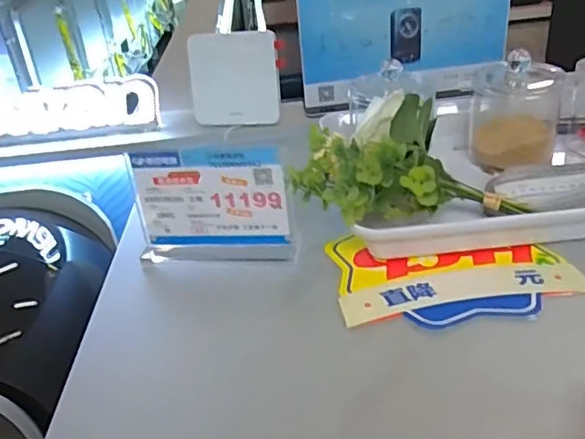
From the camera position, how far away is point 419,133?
54.1 cm

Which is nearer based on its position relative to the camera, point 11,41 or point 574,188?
point 574,188

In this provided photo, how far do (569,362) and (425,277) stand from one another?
13.7cm

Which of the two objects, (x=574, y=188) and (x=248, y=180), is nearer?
(x=248, y=180)

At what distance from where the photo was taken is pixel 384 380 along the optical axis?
39.0 centimetres

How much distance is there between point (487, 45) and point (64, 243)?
25.88 inches

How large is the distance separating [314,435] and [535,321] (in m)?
0.197

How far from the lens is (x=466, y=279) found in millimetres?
490

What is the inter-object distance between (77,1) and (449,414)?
1239mm

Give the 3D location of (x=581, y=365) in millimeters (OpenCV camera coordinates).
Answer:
(195, 98, 386)

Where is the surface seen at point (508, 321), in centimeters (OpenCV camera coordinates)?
(16.5, 7.8, 44.0)

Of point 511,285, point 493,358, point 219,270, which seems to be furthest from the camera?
point 219,270

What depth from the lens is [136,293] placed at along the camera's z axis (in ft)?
1.690

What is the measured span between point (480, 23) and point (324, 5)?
22.4 cm

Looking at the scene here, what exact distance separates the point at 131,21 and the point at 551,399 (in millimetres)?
1769

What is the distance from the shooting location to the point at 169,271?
54.5cm

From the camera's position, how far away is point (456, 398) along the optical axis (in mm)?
369

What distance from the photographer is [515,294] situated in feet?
1.531

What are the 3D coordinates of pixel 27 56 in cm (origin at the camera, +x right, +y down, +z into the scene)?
(-44.6, -27.4, 96.8)

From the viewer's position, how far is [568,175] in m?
0.593

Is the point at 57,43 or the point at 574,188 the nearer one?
the point at 574,188

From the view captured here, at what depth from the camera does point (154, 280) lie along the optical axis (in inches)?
21.05

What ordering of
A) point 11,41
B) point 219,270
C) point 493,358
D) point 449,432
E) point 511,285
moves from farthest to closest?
point 11,41
point 219,270
point 511,285
point 493,358
point 449,432
